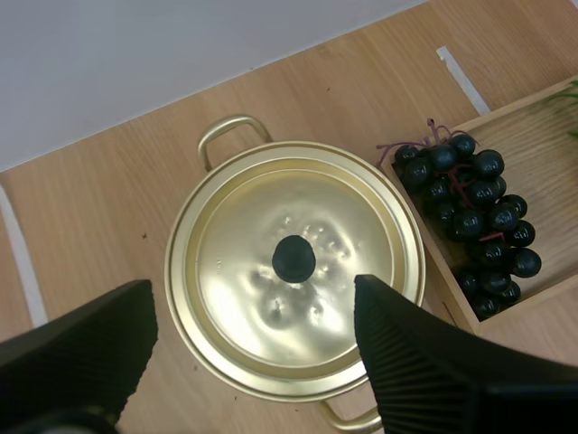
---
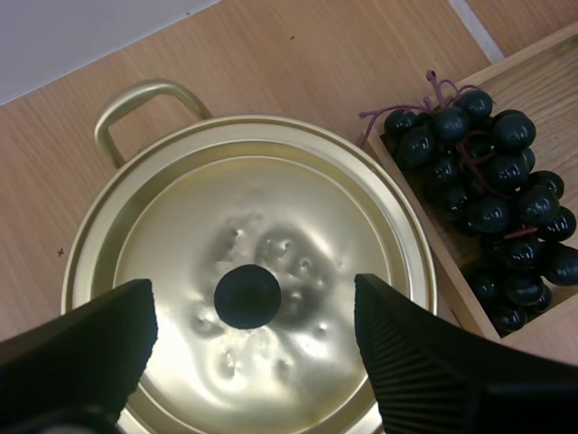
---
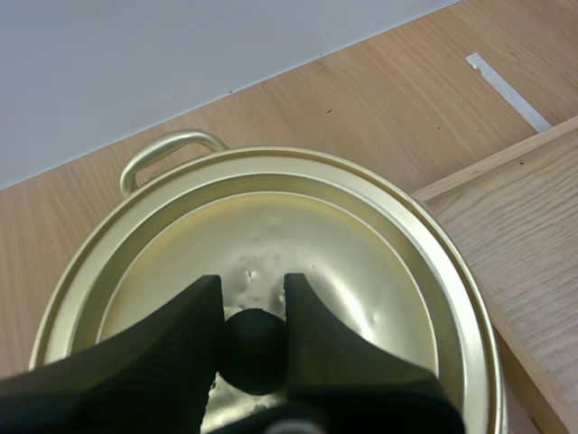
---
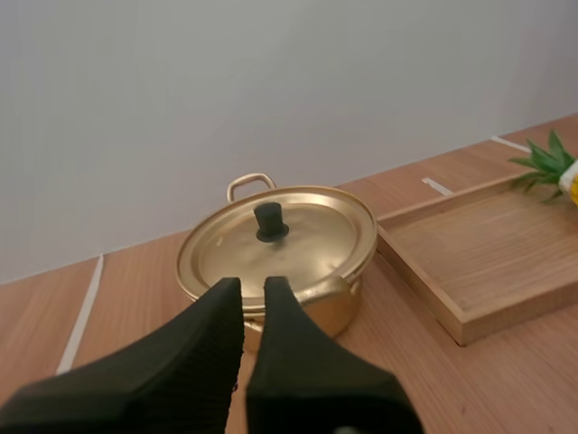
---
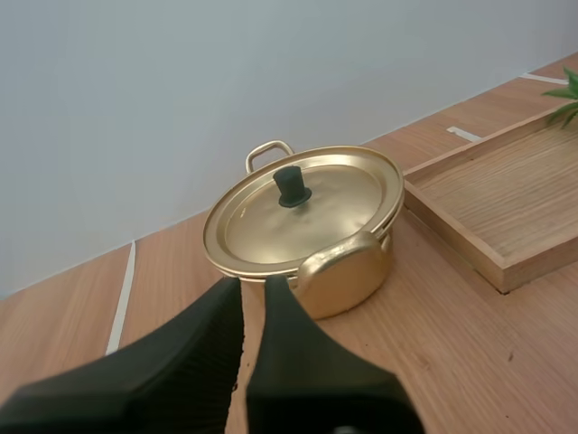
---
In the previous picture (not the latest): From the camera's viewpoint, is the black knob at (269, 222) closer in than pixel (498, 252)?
yes
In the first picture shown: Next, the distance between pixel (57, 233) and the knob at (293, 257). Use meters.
It's about 0.241 meters.
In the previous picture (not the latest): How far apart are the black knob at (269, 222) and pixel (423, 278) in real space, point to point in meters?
Straight line: 0.136 meters.
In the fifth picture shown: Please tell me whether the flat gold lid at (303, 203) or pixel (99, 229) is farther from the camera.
Looks like pixel (99, 229).
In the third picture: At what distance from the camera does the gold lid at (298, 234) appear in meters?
It's about 0.153 meters away.
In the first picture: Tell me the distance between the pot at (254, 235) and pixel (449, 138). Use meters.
Somewhere around 0.186 meters.
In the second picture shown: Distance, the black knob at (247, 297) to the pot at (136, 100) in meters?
They're about 0.102 meters apart.
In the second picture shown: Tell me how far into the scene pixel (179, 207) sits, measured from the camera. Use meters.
The camera is 0.173 meters from pixel (179, 207).
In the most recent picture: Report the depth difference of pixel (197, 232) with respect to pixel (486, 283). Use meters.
by 0.198 meters
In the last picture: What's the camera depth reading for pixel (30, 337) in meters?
Pixel (30, 337) sits about 0.387 meters away.
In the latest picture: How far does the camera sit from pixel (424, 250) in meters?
It's roughly 0.304 meters from the lens.
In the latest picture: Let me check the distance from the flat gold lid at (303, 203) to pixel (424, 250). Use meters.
approx 0.116 meters
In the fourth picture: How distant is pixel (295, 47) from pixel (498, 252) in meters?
About 0.321 meters, straight-line.
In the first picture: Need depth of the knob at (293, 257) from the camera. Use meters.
It's 0.207 meters away.
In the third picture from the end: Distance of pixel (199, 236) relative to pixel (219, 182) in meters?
Approximately 0.026 meters.
